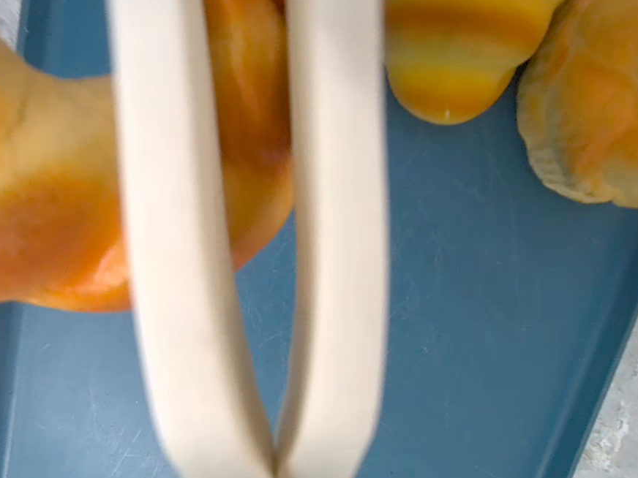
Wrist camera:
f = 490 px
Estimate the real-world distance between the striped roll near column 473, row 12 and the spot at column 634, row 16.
Around 50 millimetres.
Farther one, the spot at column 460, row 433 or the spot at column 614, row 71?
The spot at column 460, row 433.
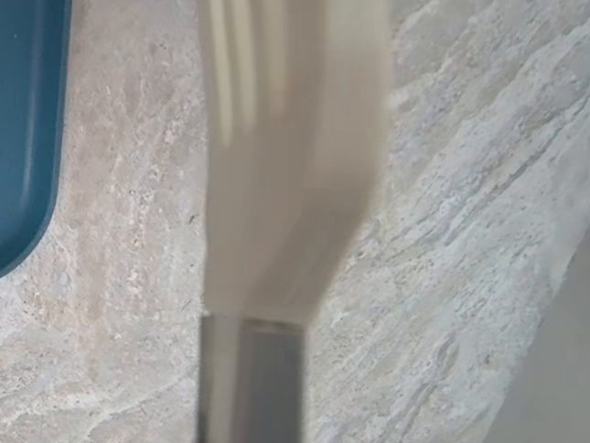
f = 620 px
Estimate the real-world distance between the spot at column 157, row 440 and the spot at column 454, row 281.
Around 195 millimetres.
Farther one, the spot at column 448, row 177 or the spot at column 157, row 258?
The spot at column 448, row 177.
